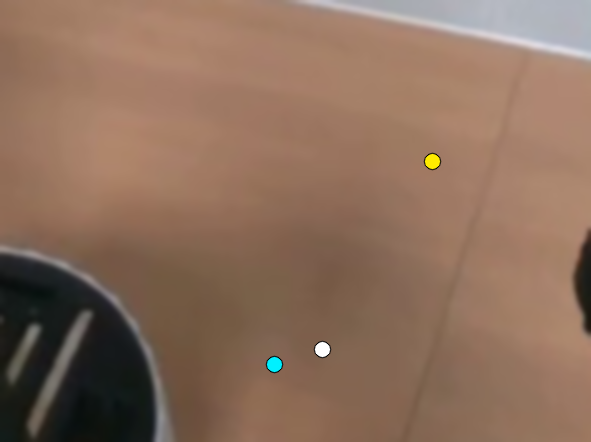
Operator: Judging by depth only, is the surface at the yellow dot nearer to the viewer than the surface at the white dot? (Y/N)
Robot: N.
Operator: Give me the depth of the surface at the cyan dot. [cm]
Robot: 56.4cm.
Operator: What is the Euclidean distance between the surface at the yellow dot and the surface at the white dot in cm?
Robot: 16.0cm.
